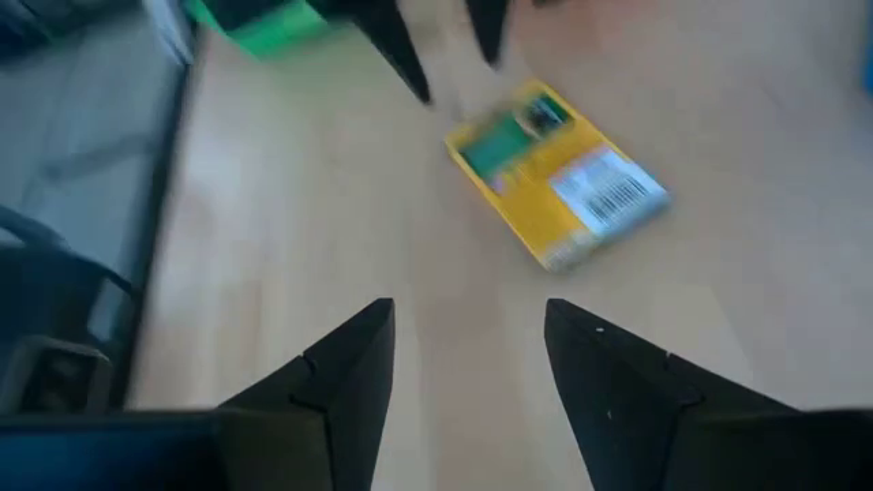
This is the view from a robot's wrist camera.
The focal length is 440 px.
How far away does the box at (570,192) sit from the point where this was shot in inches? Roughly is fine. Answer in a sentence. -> From the viewpoint of this photo, the box at (570,192) is 9in away.
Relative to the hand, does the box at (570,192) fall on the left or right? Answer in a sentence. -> To grasp the box at (570,192), the jaws have to slide right.
